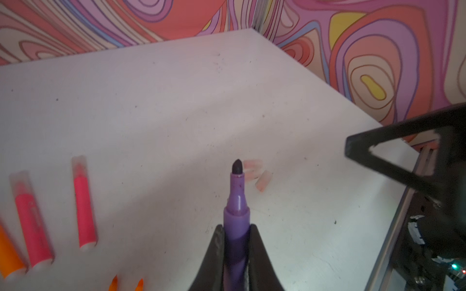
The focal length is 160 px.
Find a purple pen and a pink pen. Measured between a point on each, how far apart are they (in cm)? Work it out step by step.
Purple pen: pixel (237, 213), depth: about 8.1 cm
Pink pen: pixel (86, 228), depth: about 20.7 cm
Gap across the image: about 20.2 cm
Depth gap = 20.7 - 8.1 = 12.6 cm
Total distance = sqrt(gap across the image^2 + depth gap^2) = sqrt(20.2^2 + 12.6^2) = 23.8 cm
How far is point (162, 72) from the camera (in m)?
0.429
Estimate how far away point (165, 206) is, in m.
0.249
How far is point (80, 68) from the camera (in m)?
0.377
